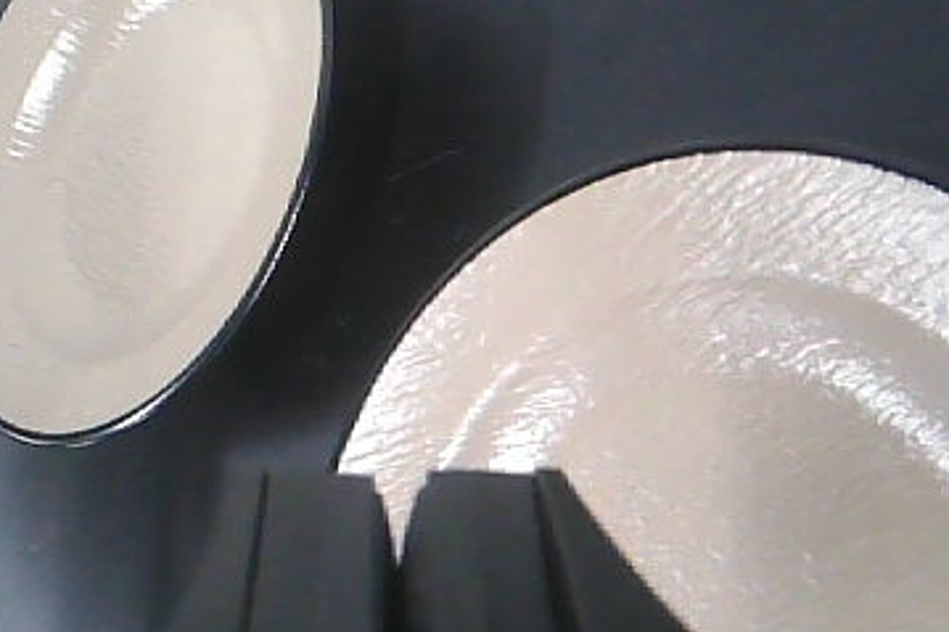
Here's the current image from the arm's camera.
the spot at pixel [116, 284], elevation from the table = 0.043 meters
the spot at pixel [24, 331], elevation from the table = 0.053 meters
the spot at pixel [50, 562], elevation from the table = 0.000 meters
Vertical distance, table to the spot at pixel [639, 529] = 0.028 meters
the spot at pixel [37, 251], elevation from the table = 0.050 meters
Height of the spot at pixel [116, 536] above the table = 0.000 meters
